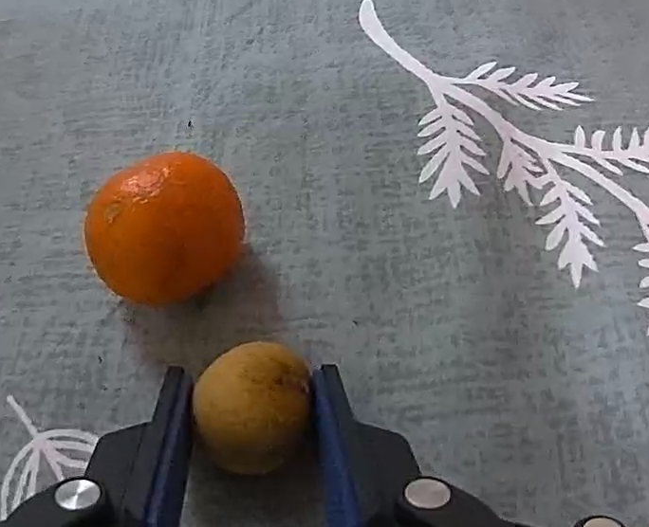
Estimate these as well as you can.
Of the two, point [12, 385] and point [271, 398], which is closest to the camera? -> point [271, 398]
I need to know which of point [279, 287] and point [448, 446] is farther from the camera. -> point [279, 287]
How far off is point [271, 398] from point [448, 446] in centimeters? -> 4.3 centimetres
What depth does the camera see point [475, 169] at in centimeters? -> 16.9 centimetres
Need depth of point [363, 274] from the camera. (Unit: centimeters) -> 15.1 centimetres
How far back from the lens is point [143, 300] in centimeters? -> 13.7 centimetres
